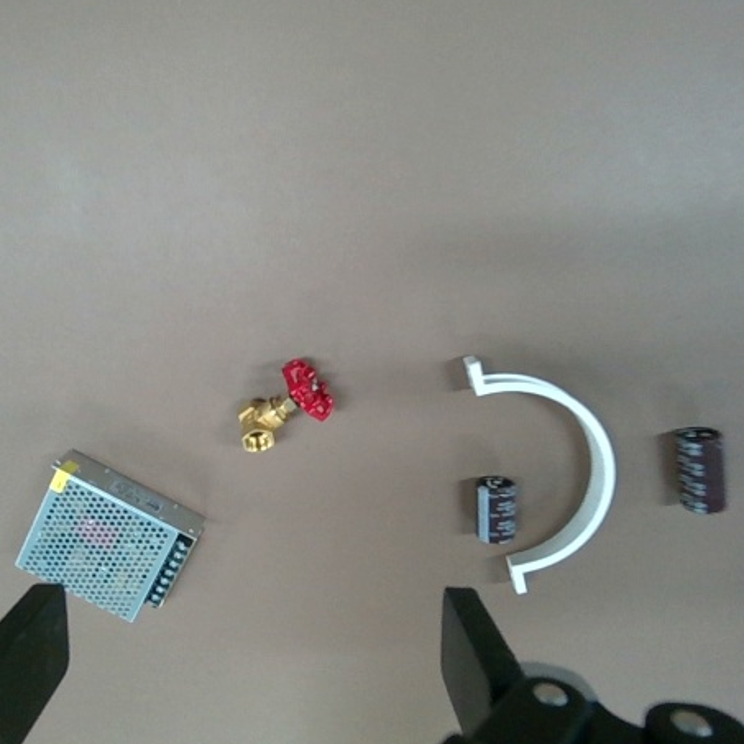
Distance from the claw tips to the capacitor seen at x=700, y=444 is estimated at 44.5 centimetres.
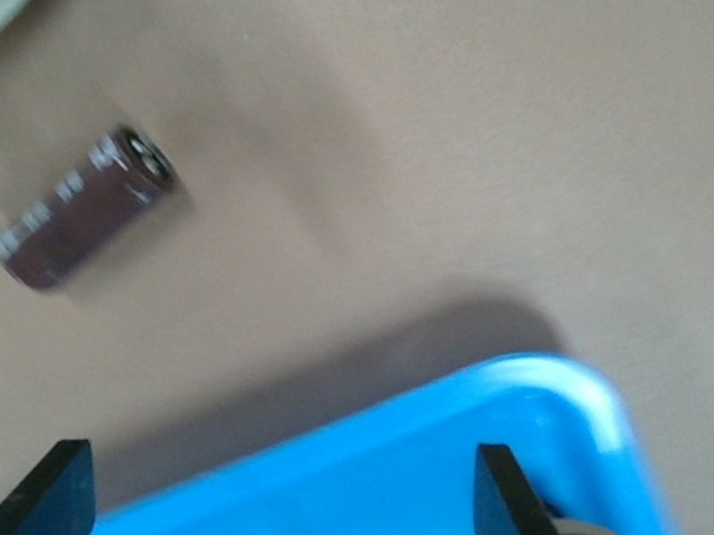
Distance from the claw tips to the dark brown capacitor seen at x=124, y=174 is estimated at 11.0 centimetres.
